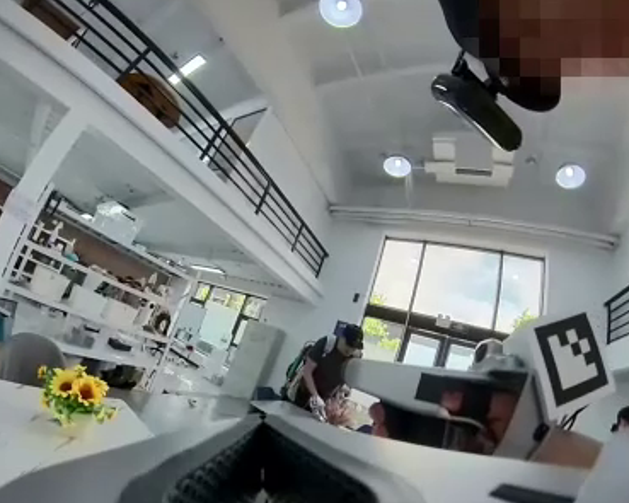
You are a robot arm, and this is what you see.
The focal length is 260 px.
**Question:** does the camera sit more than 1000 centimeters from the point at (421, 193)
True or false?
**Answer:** false

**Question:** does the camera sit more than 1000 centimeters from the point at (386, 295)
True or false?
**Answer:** false

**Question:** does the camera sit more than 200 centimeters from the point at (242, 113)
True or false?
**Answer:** true

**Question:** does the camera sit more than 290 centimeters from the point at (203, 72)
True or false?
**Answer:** true

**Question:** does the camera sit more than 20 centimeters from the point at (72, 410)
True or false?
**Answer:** true

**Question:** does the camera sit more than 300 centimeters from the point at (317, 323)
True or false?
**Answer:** true

